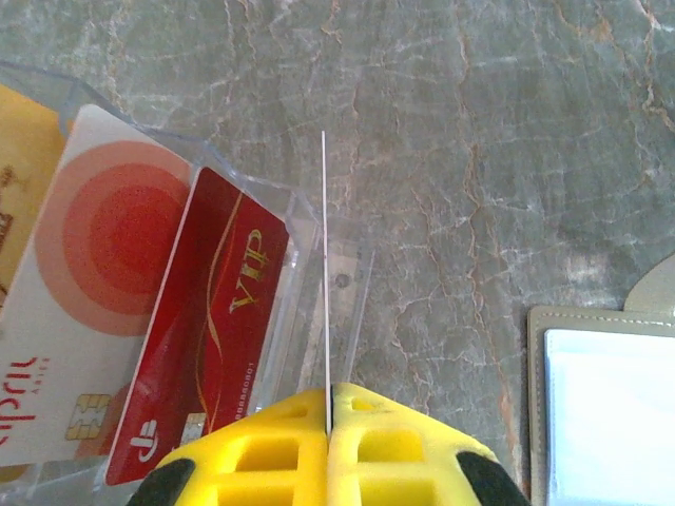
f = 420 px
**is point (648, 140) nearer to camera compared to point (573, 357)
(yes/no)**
no

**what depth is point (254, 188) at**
I'd say 0.194 meters.

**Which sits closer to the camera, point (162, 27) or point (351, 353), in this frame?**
Should be point (351, 353).

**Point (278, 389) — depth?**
0.171 meters, roughly.

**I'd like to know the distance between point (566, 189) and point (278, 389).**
I'd say 0.157 meters.

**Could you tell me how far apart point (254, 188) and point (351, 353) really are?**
Estimated: 0.087 meters.

